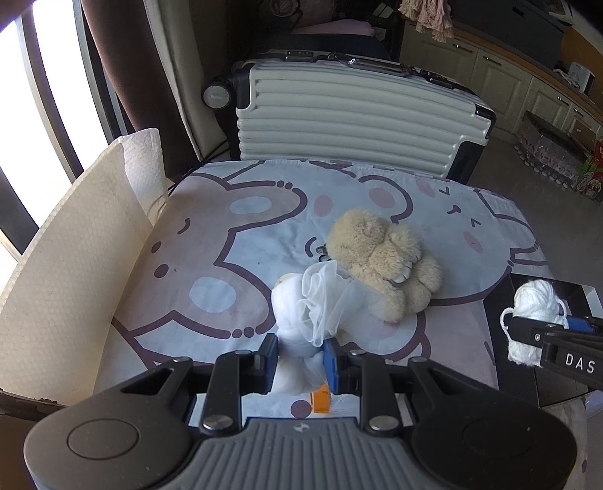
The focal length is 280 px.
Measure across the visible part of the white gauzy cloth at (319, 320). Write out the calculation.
Real span ≈ 7.1 cm
Edges: (319, 262), (319, 387)
Span in pixels = 387 - 262 = 125 px
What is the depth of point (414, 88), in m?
0.36
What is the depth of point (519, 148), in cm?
101.5
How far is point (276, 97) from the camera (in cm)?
39.4
